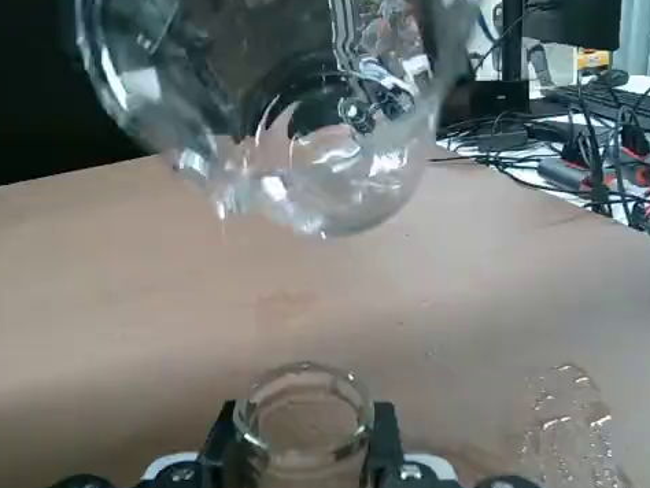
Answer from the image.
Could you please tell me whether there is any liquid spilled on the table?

Yes, there is.

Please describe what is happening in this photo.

A gripper holds a small clear container with a round opening above a light brown table, while a larger piece of clear glassware is visible above it. Some clear liquid has spilled on the right side of the table. In the background, there is a cluttered white surface with tangled black cables and other equipment.

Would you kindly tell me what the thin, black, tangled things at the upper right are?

They are cables.

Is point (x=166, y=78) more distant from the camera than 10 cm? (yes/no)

yes

